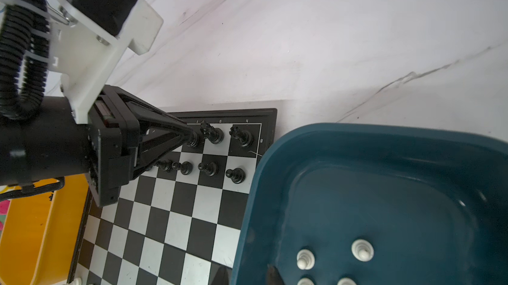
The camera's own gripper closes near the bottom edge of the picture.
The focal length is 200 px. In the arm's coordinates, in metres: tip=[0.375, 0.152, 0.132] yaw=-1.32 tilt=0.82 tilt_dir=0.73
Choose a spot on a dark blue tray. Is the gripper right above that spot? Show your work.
Dark blue tray: pixel (402, 138)
Where the gripper would land: (295, 244)
Offset right in the picture ~ 0.082 m
Offset up in the picture ~ 0.069 m
Picture right, in the arm's axes = (cos(yaw), sin(yaw)) = (cos(-1.32), sin(-1.32)) = (0.248, -0.969)
Picture up, in the arm's axes = (-sin(yaw), cos(yaw)) = (0.969, 0.248)
Move = offset right * picture right + offset up * picture up = 0.082 * (0.248, -0.969) + 0.069 * (0.969, 0.248) = (0.087, -0.062) m
New position = tip + move = (0.375, 0.152) + (0.087, -0.062) = (0.462, 0.090) m
Distance to move = sqrt(0.087**2 + (-0.062)**2) = 0.107 m
Lined up (within 0.02 m)? 0.107 >= 0.02, so no
